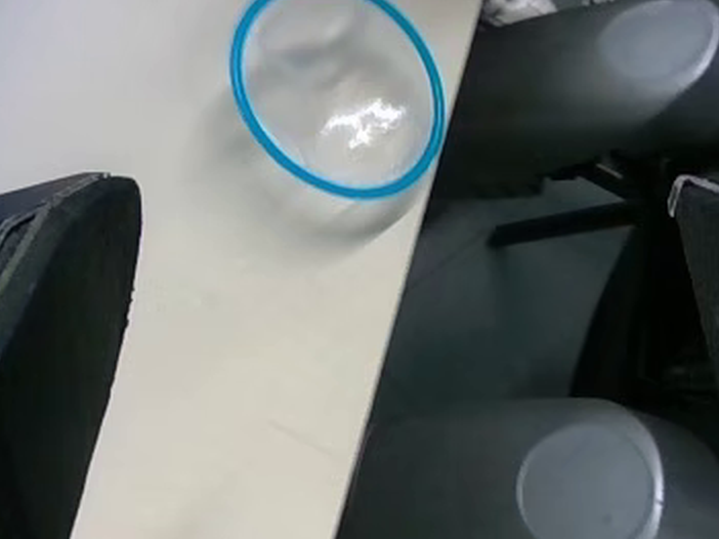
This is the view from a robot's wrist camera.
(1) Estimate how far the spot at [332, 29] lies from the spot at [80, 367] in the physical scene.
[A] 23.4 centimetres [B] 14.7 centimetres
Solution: [A] 23.4 centimetres
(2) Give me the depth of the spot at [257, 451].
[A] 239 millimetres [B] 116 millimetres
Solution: [A] 239 millimetres
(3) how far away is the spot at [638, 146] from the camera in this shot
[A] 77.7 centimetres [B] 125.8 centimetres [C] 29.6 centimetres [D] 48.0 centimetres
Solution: [D] 48.0 centimetres
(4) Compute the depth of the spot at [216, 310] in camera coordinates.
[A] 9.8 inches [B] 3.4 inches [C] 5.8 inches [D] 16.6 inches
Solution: [A] 9.8 inches
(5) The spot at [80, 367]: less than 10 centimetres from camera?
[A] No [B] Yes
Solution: [B] Yes
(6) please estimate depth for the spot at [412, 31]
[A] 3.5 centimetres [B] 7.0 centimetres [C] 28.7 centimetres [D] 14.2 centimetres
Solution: [C] 28.7 centimetres
